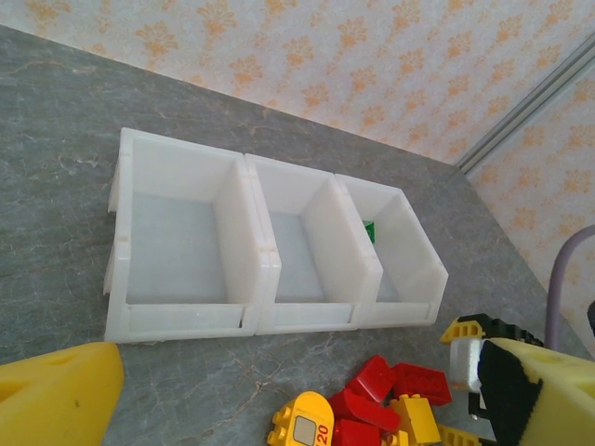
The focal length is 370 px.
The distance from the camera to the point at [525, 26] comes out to 68.0 centimeters.
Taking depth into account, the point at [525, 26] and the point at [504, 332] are 62.6 centimeters apart.
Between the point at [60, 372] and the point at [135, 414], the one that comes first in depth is the point at [60, 372].
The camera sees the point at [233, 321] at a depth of 30.9 centimeters.
